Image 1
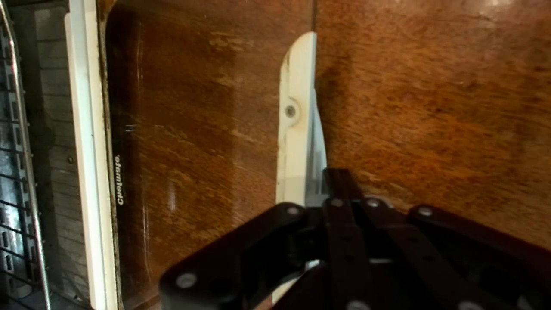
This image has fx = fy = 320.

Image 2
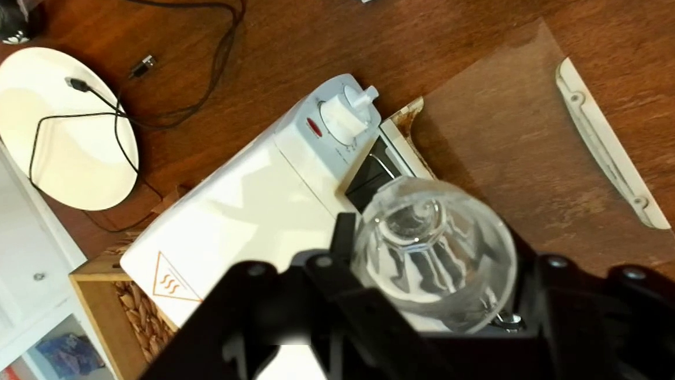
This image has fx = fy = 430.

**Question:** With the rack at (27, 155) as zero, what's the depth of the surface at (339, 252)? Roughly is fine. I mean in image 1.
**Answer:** -182 millimeters

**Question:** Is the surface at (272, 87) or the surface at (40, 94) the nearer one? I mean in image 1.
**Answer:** the surface at (272, 87)

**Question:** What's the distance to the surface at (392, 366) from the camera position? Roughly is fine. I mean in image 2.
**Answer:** 75 millimeters

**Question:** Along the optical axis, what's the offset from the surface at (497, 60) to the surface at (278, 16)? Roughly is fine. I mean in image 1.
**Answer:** 40 millimeters

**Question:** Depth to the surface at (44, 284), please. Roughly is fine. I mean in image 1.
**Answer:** 287 millimeters

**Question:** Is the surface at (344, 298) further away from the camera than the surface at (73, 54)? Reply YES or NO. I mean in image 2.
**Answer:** NO

